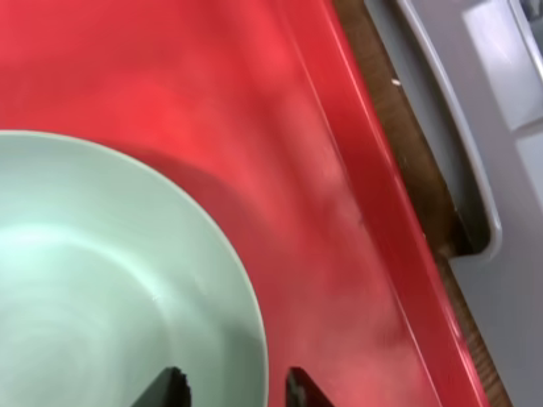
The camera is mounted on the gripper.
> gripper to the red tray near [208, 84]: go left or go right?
left
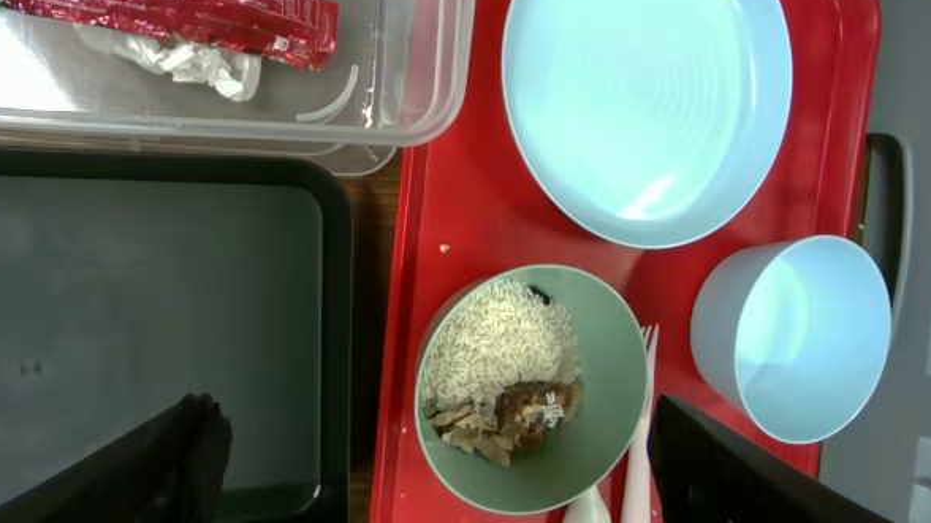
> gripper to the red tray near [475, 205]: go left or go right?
right
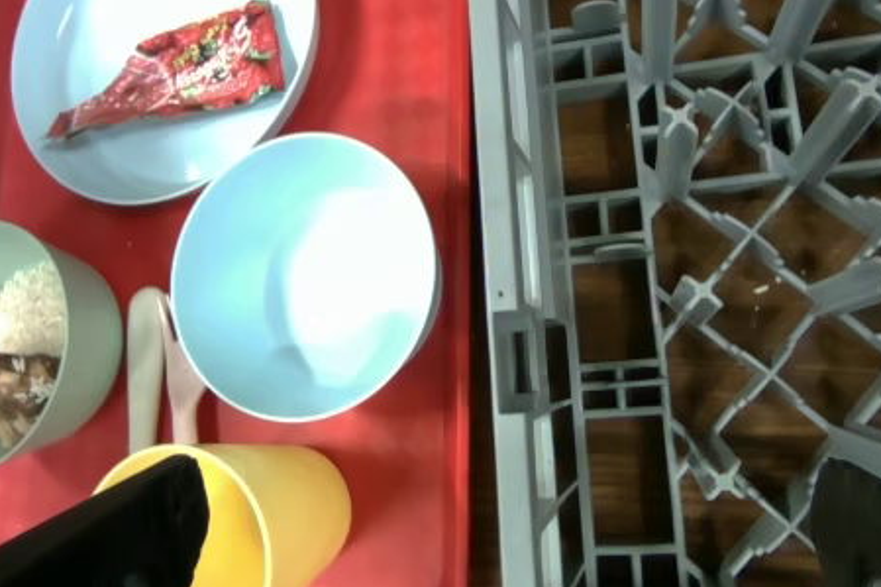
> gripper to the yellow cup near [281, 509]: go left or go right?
left
